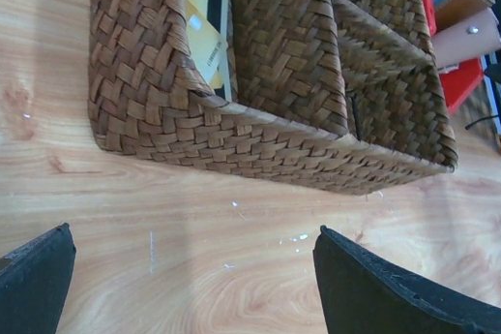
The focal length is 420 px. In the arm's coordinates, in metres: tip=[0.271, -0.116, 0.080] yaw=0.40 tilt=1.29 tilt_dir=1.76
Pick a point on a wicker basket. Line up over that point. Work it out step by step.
Wicker basket: at (334, 125)
Spot straight below the gripper: (104, 260)
Error right in the image ≈ 0.091 m
Error up in the image ≈ 0.073 m
Image right, in the arm's axes = (cos(yaw), sin(yaw)) = (cos(0.40), sin(0.40)) = (0.921, 0.389)
Image up, in the arm's axes = (-sin(yaw), cos(yaw)) = (-0.389, 0.921)
Move = error right × image right + error up × image up = 0.091 × (0.921, 0.389) + 0.073 × (-0.389, 0.921) = (0.055, 0.103) m
Goal = tip + move = (0.271, -0.116) + (0.055, 0.103) = (0.326, -0.013) m
Length of the move = √(0.055² + 0.103²) = 0.117 m
Lined up before the move (within 0.02 m)? 0.117 ≥ 0.02, so no
